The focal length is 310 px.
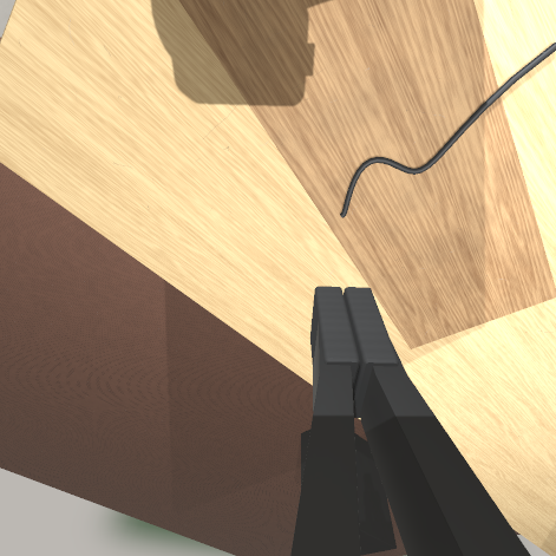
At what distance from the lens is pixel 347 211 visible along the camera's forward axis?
0.361 m

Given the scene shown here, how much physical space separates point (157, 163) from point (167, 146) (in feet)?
0.076

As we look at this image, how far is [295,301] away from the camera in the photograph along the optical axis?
1.473 feet

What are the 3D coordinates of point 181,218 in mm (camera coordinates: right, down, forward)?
(-120, -75, 381)

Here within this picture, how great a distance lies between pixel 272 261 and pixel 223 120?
17.8cm

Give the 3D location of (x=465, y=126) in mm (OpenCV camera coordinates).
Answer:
(183, -148, 295)

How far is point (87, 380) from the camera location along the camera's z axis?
7.312 ft

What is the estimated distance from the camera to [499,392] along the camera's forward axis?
1.777 feet

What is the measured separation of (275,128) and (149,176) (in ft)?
0.510

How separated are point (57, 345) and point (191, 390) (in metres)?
0.911

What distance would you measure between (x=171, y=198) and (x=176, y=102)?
0.107m

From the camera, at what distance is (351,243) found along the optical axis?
0.387m

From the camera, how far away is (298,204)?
36.0 cm

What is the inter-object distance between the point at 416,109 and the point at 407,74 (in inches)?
1.26

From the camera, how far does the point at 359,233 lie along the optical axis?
37.7 centimetres

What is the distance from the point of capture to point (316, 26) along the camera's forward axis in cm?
26.0

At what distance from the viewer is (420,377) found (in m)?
0.531

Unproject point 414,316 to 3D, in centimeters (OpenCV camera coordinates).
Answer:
(19.8, 5.4, 45.2)
